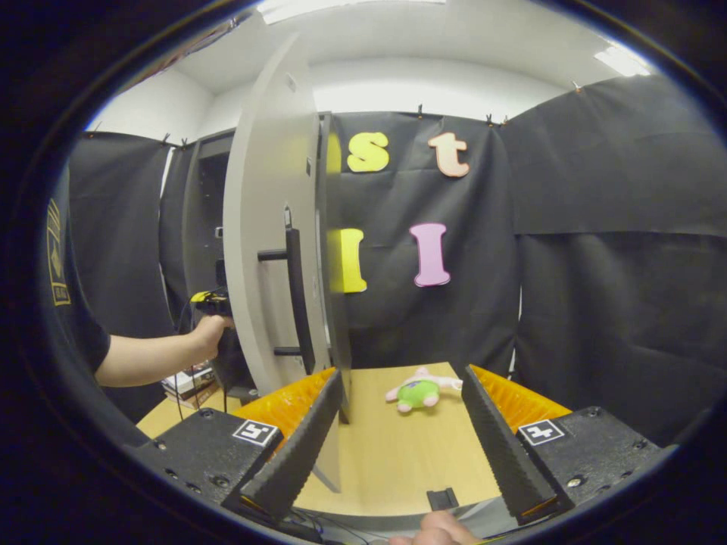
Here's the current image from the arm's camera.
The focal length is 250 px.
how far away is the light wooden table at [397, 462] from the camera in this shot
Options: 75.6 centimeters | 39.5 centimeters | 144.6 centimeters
39.5 centimeters
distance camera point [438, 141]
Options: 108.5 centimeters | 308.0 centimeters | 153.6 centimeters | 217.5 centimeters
108.5 centimeters
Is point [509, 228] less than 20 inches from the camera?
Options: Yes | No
No
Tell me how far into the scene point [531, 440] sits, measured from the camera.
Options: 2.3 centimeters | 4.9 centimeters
4.9 centimeters
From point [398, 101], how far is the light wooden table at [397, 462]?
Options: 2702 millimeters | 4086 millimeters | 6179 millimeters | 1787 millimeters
1787 millimeters
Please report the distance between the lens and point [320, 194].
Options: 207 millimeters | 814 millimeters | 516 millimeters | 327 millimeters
516 millimeters
